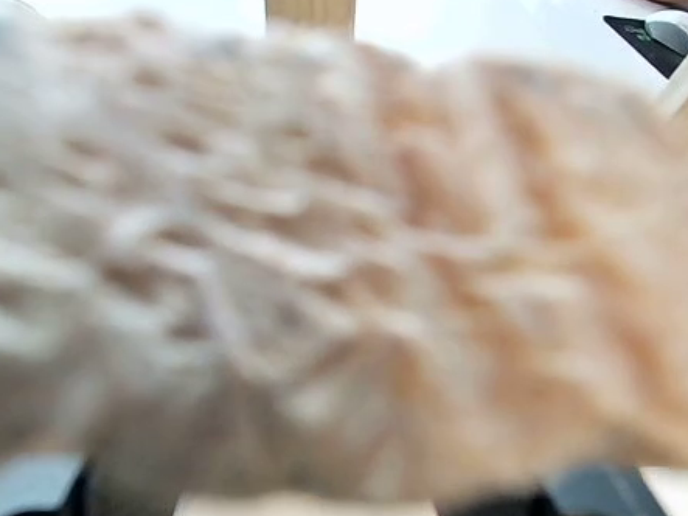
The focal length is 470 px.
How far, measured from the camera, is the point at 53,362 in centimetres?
6.1

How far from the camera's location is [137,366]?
0.208 feet

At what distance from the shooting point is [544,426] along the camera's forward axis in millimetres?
68

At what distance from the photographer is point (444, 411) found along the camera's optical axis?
67 mm

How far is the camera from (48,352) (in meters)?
0.061

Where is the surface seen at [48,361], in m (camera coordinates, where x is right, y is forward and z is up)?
(-0.041, 0.061, -0.014)

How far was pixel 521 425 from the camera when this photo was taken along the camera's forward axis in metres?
0.067

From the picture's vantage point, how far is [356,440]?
7.0 centimetres

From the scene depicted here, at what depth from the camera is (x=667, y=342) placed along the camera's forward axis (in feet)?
0.283

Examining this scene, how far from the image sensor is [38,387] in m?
0.060
